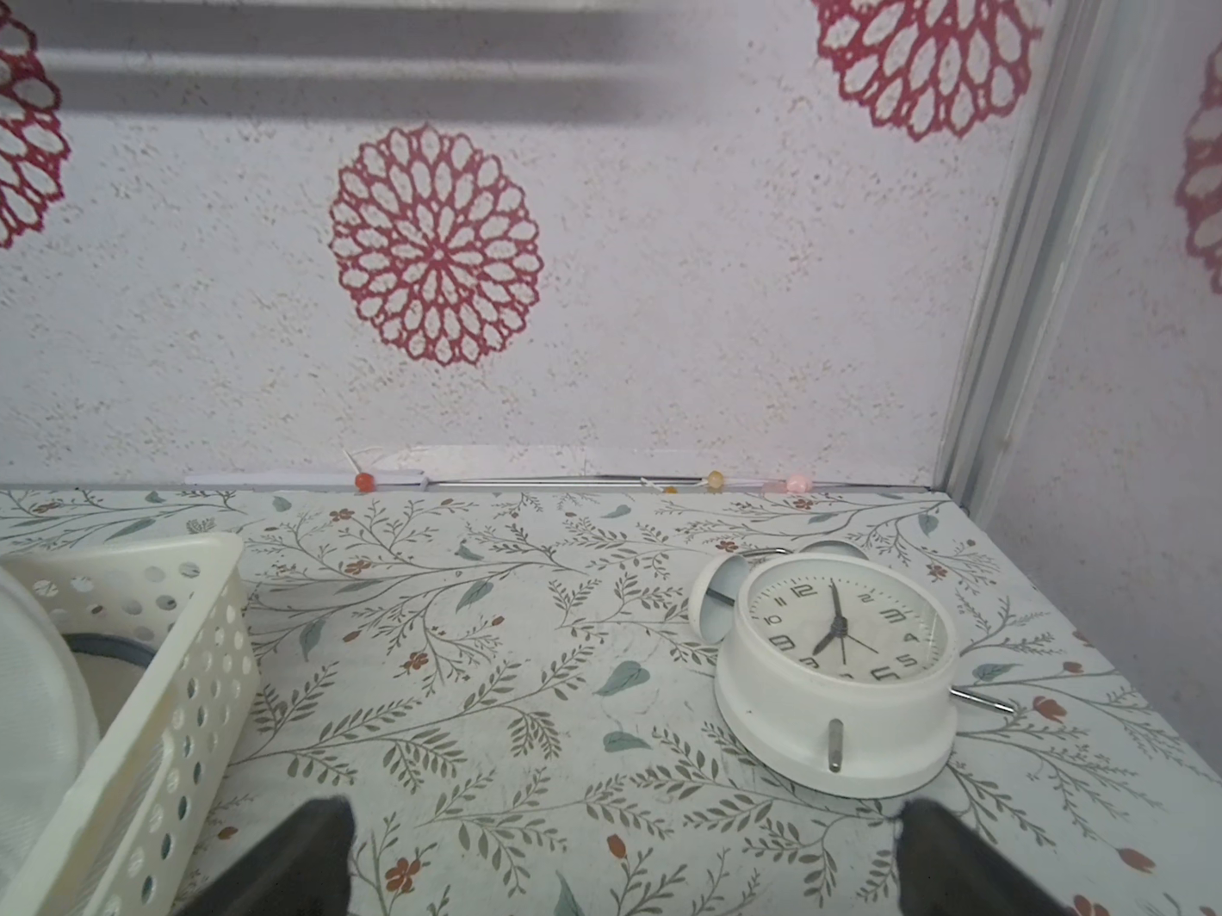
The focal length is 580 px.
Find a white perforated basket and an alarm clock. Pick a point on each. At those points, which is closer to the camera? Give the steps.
White perforated basket: at (90, 891), depth ≈ 17.8 cm
Alarm clock: at (831, 633), depth ≈ 28.5 cm
Comparison: 17.8 < 28.5
Closer to the camera: white perforated basket
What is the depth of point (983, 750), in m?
0.28
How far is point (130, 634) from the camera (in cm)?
29.4
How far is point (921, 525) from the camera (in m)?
0.44
